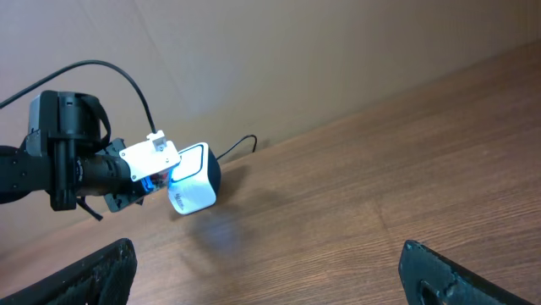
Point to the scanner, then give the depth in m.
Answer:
(190, 191), 0.501 m

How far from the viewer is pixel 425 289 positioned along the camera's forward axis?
80 millimetres

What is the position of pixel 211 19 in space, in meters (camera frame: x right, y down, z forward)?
(-0.112, -0.262, 0.544)

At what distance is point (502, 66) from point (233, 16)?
1.691 feet

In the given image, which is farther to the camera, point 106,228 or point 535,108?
point 106,228

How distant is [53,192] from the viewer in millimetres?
303

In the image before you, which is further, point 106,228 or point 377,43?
point 106,228

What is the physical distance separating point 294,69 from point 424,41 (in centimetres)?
26.9

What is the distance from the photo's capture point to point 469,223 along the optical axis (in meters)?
0.27

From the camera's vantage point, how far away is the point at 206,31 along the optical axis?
0.55 m

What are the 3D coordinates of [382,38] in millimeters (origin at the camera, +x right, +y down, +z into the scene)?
(232, -229, 553)

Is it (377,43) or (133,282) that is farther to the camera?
(377,43)

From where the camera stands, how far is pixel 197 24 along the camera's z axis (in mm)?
548

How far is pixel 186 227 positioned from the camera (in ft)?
1.61

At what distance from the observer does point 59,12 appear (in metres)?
0.54

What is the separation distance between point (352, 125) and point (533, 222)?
0.34 m

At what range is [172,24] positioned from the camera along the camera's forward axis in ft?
1.80

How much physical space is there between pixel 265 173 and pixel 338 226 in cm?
22.5
